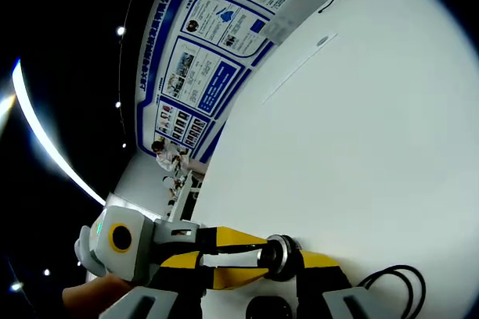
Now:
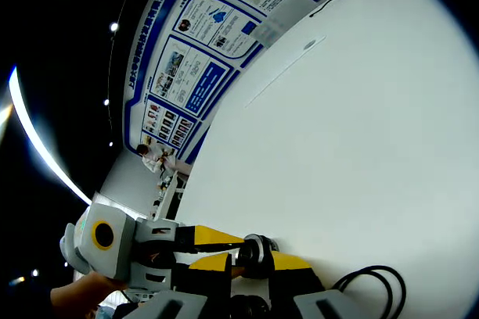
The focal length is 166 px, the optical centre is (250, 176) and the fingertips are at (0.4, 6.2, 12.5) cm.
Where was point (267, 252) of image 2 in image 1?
[292, 251]
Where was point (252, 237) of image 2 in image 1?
[275, 237]
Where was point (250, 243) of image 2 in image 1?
[273, 244]
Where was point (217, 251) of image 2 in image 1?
[238, 252]
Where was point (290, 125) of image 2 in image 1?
[309, 123]
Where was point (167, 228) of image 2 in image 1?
[187, 230]
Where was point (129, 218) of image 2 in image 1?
[147, 220]
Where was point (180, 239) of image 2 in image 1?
[201, 241]
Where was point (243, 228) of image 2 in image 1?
[264, 228]
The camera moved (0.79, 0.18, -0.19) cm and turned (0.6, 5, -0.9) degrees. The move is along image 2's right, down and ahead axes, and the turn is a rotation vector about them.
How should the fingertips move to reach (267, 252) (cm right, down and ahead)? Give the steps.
Match in image 1: (292, 251)
Lens distortion: small
With the camera's turn undone = (292, 251) rotated by (-0.6, -5, 0.9) degrees = (276, 252)
Parallax in x = 276 - 267 = 9 px, too small to triangulate
Estimated depth ≈ 12.5 cm
Right of the camera ≈ 1.4 cm
Down from the camera ≈ 6.2 cm
From the fingertips = (right, down, depth) - fingertips = (1.4, 6.2, 12.5) - (0.4, 6.2, 12.5) = (1.0, 0.0, 0.0) cm
Would closing now pinch that exact spot? yes
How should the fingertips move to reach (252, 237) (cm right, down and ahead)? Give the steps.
Match in image 1: (275, 237)
Lens distortion: small
With the camera's turn undone = (275, 237) rotated by (-0.6, -5, 0.9) degrees = (259, 239)
Parallax in x = 259 - 252 = 7 px, too small to triangulate
Estimated depth ≈ 14.0 cm
Right of the camera ≈ 0.2 cm
Down from the camera ≈ 5.4 cm
From the fingertips = (right, down, depth) - fingertips = (0.2, 5.4, 14.0) - (0.4, 6.2, 12.5) = (-0.2, -0.8, 1.5) cm
Would closing now pinch that exact spot? maybe
